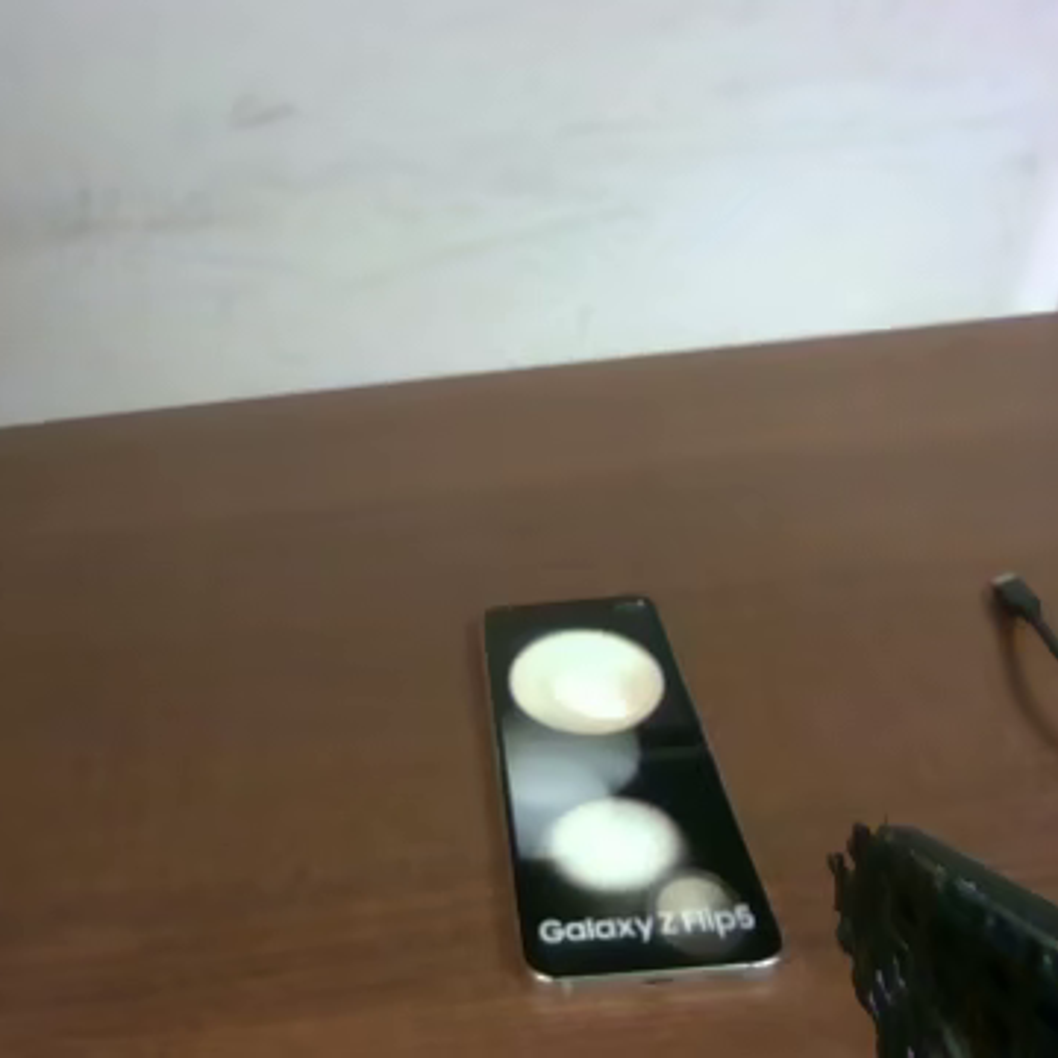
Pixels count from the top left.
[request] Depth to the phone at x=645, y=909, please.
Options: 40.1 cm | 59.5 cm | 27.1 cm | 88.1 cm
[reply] 27.1 cm
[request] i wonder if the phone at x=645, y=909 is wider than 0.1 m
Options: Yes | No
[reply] No
